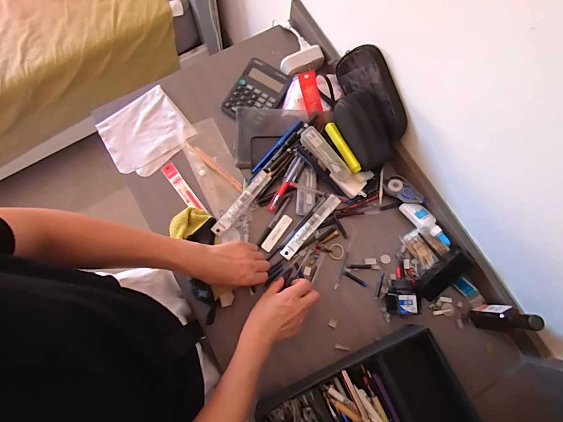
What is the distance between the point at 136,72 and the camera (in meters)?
1.261

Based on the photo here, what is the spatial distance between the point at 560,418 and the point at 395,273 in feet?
1.126

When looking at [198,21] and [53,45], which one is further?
[198,21]

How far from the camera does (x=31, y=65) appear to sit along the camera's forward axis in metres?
1.050

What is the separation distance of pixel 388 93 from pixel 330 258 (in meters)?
0.322

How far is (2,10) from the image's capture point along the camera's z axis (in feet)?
3.605

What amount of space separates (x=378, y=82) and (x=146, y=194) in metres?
1.385

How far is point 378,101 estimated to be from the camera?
0.591 meters

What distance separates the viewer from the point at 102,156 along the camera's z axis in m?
1.525

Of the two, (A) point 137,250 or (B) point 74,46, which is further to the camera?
(B) point 74,46

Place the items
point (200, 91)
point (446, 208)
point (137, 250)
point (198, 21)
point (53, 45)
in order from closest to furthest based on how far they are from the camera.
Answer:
point (137, 250)
point (446, 208)
point (200, 91)
point (53, 45)
point (198, 21)

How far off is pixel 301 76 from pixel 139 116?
34.4 centimetres

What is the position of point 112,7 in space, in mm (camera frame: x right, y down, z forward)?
(-569, -688, 1120)

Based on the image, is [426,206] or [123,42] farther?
[123,42]

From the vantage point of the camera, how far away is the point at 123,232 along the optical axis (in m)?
0.461

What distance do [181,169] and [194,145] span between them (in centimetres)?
5.8

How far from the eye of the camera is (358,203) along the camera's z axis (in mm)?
656

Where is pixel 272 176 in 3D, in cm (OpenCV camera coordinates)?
(-1.8, -6.7, 65.3)

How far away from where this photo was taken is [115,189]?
1.623m

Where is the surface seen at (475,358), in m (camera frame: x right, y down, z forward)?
(0.348, 0.265, 0.594)

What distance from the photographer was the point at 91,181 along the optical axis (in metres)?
1.570

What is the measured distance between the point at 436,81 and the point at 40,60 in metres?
1.168

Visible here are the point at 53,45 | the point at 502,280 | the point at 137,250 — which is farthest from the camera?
the point at 53,45
